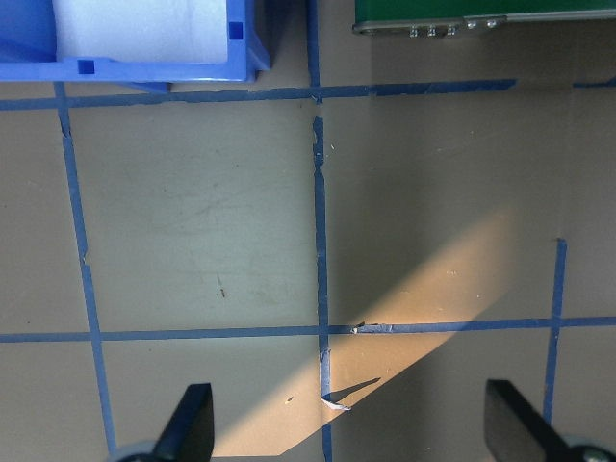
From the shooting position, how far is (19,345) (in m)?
0.478

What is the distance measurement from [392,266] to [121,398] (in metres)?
0.329

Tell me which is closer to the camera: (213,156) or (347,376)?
(213,156)

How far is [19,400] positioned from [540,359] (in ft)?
1.871

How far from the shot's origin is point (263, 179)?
43.5cm

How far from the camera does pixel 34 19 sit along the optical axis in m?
0.364

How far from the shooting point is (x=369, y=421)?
493 mm

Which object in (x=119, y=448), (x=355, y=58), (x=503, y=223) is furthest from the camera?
(x=119, y=448)

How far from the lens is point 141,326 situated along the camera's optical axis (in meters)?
0.471

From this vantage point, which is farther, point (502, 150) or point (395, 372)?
point (395, 372)

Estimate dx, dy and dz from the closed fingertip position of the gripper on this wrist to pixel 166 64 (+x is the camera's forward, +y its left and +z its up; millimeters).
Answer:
(117, 102, 162)

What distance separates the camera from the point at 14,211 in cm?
44.4

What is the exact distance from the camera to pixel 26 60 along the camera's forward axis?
358mm

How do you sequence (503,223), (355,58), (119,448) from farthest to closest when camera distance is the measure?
(119,448) → (503,223) → (355,58)

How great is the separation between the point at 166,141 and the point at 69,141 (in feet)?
0.308

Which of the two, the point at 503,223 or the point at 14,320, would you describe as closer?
the point at 503,223

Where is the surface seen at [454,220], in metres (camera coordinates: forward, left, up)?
(0.442, -0.143, 0.012)

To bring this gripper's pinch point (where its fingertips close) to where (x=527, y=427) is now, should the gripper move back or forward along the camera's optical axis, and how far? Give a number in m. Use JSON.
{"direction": "back", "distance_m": 0.045}

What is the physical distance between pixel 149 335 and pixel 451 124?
374mm

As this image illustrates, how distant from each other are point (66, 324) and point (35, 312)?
1.38 inches

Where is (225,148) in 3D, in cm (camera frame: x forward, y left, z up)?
(42.9, 8.2, 8.1)

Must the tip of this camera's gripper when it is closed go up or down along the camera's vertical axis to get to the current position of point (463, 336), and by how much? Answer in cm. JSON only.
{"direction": "down", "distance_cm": 5.2}

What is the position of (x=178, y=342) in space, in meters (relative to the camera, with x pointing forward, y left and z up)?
(0.475, 0.140, -0.116)

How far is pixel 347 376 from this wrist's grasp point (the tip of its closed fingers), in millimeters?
337

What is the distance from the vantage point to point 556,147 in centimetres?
42.5

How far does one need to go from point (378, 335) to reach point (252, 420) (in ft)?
0.559

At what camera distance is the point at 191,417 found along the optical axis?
124 mm
